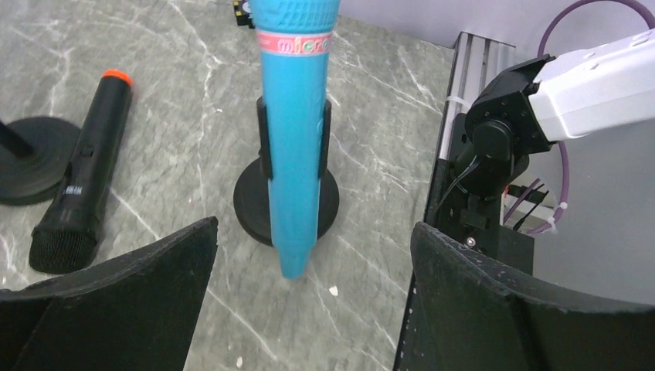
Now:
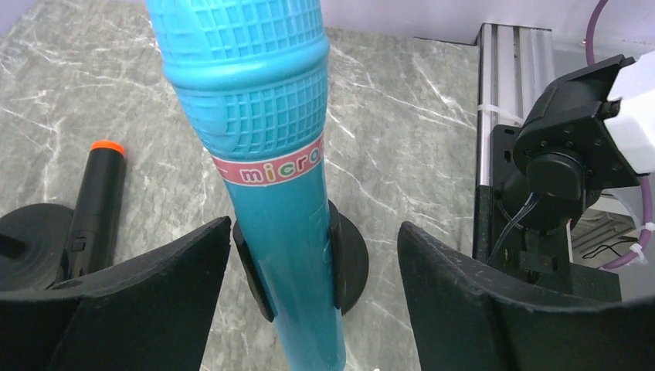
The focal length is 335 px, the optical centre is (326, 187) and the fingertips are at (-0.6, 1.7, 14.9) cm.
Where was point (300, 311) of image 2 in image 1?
[293, 172]
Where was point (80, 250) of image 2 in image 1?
[88, 155]
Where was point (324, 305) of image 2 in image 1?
[311, 172]
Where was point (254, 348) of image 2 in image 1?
[232, 259]
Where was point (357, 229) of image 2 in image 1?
[333, 177]
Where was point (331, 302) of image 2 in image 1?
[315, 172]
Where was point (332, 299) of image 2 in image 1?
[316, 170]
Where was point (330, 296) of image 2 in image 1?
[316, 167]
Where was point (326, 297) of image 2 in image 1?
[312, 166]
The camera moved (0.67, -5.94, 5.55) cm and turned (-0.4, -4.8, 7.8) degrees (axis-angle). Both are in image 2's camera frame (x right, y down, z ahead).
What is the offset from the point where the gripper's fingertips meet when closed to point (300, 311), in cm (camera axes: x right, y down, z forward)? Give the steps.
In image 1: (293, 172)
Lens distortion: small
Corrected for the turn = (293, 172) rotated by (0.4, 4.8, -7.8) degrees = (319, 172)
Parallax in y = 172 − 311 = -139 px
Pixels from centre = 172 − 187 = -15 px
Depth = (focal length × move down − pixels from centre × move ahead) ÷ parallax = (335 × (-5.94) − (-15) × 5.55) ÷ (-139) = (-1989.9 − (-83.25)) ÷ (-139) = -1906.65 ÷ (-139) = 13.7 cm
Right of the camera = (x − centre x) × depth ÷ focal length = (300 − 326) × 13.7 ÷ 335 = -1.1 cm
Down from the camera = (y − centre y) × depth ÷ focal length = (311 − 187) × 13.7 ÷ 335 = 5.1 cm
From the fingertips = (right, down, depth) − fingertips = (-1.1, 5.1, 13.7) − (-0.6, 1.7, 14.9) = (-0.5, 3.4, -1.2) cm
Between the fingers? maybe
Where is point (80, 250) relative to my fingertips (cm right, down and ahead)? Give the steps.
In image 1: (88, 155)
Lens distortion: small
Corrected for the turn = (88, 155) rotated by (0.4, 4.8, -7.8) degrees = (126, 183)
Parallax in y = 183 − 250 = -67 px
Pixels from centre = 183 − 187 = -4 px
Depth = (focal length × move down − pixels from centre × move ahead) ÷ parallax = (335 × (-5.94) − (-4) × 5.55) ÷ (-67) = (-1989.9 − (-22.2)) ÷ (-67) = -1967.7 ÷ (-67) = 29.4 cm
Right of the camera ≈ -21.9 cm
Down from the camera ≈ 5.6 cm
From the fingertips = (right, down, depth) − fingertips = (-21.9, 5.6, 29.4) − (-0.6, 1.7, 14.9) = (-21.3, 3.9, 14.5) cm
Between the fingers? no
